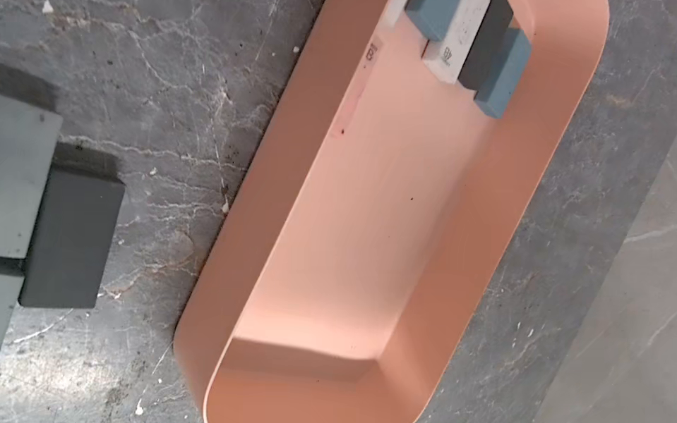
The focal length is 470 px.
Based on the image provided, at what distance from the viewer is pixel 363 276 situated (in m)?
0.28

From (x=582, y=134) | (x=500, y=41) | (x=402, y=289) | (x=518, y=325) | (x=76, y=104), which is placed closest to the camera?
(x=76, y=104)

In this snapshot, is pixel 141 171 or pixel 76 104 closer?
pixel 76 104

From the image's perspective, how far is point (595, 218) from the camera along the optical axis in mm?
559

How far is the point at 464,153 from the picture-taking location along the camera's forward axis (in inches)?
12.29

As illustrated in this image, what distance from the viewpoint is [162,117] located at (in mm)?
167

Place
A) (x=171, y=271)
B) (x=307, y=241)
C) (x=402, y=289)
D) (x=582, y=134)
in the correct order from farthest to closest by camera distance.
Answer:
(x=582, y=134) → (x=402, y=289) → (x=307, y=241) → (x=171, y=271)

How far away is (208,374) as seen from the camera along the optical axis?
16.6 centimetres

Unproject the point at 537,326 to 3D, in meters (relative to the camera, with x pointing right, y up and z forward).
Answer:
(0.217, -0.122, 0.548)

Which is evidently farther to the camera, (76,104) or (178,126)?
(178,126)

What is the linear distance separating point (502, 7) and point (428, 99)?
0.201 ft

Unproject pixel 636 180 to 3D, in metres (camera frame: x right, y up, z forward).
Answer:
(0.352, 0.031, 0.618)

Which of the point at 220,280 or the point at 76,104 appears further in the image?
the point at 220,280

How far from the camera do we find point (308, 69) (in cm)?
19.2

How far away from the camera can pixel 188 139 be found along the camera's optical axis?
177 mm

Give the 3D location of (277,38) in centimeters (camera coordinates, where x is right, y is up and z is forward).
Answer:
(-2.6, 6.4, 19.2)

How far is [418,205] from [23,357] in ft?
0.71

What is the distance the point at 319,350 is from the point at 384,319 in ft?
0.19

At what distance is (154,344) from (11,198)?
3.40 inches

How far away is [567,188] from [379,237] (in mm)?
271

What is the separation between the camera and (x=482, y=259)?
1.013ft

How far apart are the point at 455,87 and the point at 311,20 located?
112 millimetres

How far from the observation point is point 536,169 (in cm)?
31.0
